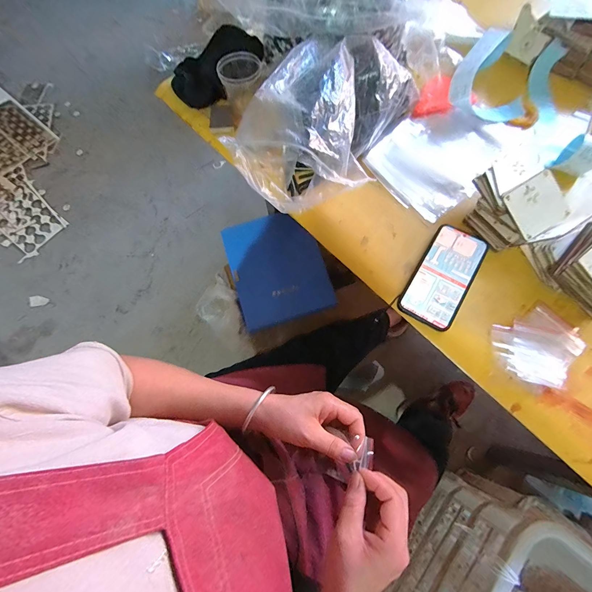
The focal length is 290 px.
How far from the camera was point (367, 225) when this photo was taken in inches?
18.49

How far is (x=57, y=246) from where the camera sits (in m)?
1.299

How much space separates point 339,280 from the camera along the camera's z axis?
0.848 m

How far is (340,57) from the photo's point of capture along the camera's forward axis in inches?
15.59

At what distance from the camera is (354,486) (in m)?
0.330

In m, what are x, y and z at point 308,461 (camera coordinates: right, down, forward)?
(0.021, 0.273, 0.474)

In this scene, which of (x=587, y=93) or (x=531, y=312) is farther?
(x=587, y=93)

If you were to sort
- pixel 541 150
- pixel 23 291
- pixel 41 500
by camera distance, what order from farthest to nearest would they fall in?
1. pixel 23 291
2. pixel 541 150
3. pixel 41 500

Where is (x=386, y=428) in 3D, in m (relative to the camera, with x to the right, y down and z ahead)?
(0.174, 0.254, 0.553)

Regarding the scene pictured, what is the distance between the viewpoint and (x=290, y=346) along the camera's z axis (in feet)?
2.321

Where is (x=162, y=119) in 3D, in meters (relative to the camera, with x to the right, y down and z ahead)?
(-0.749, -0.993, 1.617)

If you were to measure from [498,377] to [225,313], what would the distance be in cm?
66.0

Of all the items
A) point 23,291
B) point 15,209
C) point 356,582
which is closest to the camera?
point 356,582

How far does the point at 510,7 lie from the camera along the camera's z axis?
0.657m

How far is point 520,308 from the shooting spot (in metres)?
0.413

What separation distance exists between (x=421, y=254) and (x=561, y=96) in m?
0.463

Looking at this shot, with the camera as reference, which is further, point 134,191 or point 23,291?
point 134,191

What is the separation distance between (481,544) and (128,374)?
0.585 meters

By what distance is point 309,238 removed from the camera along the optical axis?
79.0cm

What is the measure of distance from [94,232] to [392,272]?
1410mm

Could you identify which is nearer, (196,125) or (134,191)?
(196,125)

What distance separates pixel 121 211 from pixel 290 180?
124.0 cm

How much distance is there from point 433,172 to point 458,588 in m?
0.655
